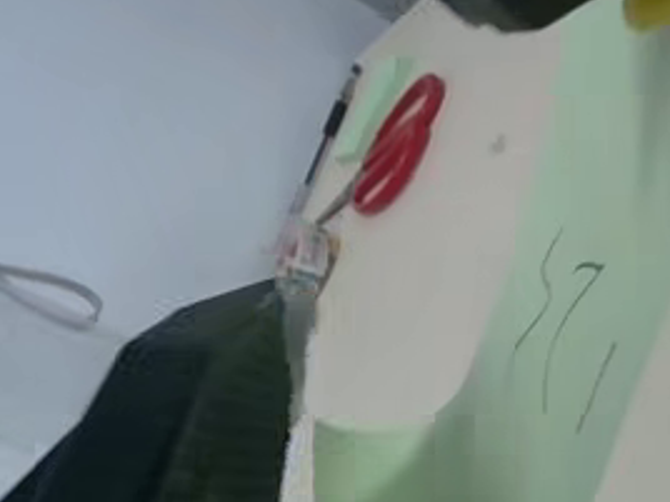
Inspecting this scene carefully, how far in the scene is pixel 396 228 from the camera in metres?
0.634

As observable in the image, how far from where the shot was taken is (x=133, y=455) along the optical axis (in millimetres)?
69

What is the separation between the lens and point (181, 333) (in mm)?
85

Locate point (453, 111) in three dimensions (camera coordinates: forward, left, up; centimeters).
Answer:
(62.2, -7.5, 8.8)

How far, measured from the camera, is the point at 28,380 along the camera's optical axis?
63.1 centimetres

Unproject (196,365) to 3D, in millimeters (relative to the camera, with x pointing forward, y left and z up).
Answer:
(78, 10, -9)

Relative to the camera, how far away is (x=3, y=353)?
626 mm

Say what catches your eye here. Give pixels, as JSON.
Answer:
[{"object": "green note", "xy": [543, 443]}]

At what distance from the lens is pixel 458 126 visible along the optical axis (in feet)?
1.967

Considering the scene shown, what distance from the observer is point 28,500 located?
2.67 inches

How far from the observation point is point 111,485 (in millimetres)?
67
